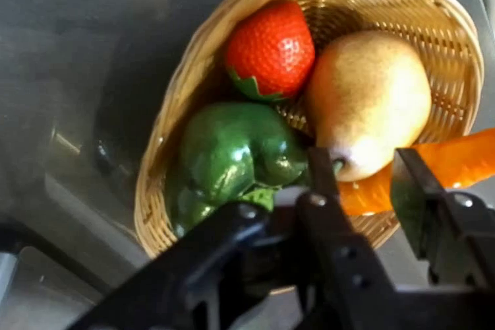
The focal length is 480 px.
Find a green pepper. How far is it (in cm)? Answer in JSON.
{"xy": [238, 153], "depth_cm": 20.7}
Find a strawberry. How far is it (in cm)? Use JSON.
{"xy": [271, 51], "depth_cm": 21.0}
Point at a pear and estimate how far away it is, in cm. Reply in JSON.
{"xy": [374, 92], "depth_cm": 20.9}
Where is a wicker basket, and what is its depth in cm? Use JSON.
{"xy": [447, 51], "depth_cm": 22.9}
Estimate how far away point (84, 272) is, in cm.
36.5
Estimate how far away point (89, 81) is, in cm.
27.1
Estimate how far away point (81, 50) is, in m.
0.258
